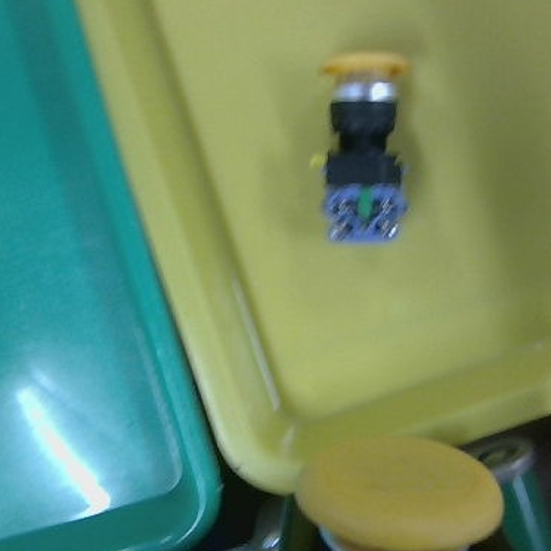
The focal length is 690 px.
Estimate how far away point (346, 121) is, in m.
0.282
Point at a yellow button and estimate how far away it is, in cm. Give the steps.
Position in the image: (402, 495)
Edge pixels: (298, 484), (502, 506)
Apparent size = √((502 - 298)² + (506 - 484)²) = 205 px
Actual size ≈ 4.2 cm
Depth = focal length × actual size / apparent size = 690 × 4.2 / 205 = 14.1 cm
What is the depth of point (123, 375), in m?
0.317
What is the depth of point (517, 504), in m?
0.260
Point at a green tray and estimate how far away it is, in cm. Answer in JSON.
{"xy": [34, 449], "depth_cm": 31.9}
